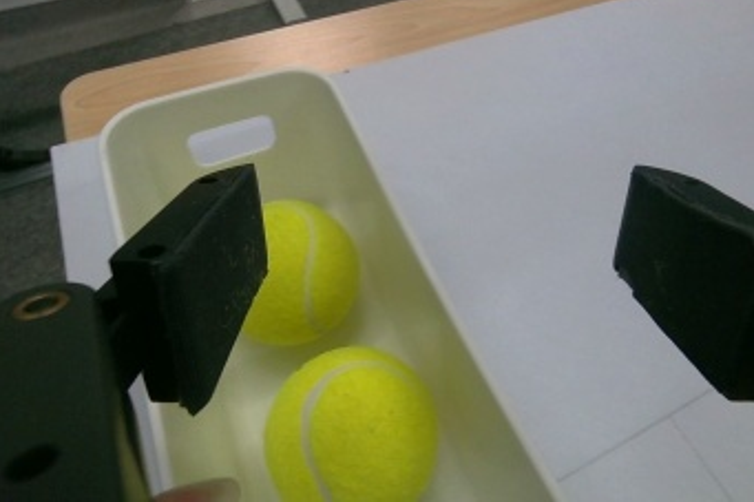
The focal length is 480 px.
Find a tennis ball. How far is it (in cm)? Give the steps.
Location: (350, 427)
Edges: (266, 424), (436, 424)
Apparent size = 436 - 266 = 170 px
Physical size ~ 6.4 cm
Depth = focal length * physical size / apparent size = 480 * 6.4 / 170 = 18.1 cm
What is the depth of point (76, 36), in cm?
145.6
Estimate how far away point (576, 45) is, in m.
0.40
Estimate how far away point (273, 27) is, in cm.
152.2
